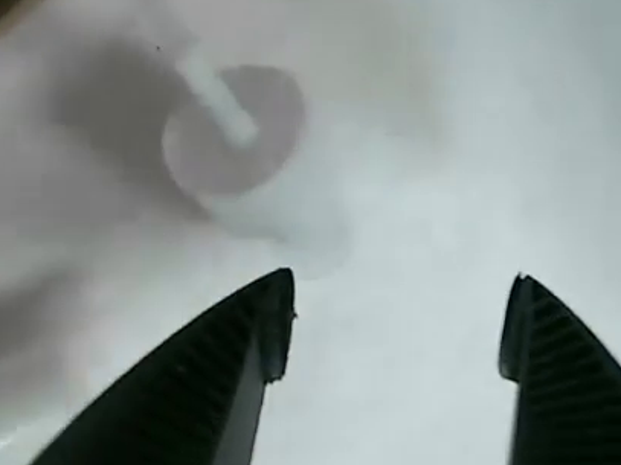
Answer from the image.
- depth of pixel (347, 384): 17.3 centimeters.
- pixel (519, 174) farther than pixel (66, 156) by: 4.3 centimeters.
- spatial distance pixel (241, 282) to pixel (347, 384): 3.9 centimeters.
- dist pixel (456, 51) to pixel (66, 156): 9.6 centimeters.
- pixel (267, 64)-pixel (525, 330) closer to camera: Pixel (525, 330).
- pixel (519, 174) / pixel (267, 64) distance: 7.6 centimeters.
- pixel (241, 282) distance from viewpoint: 15.9 centimeters.
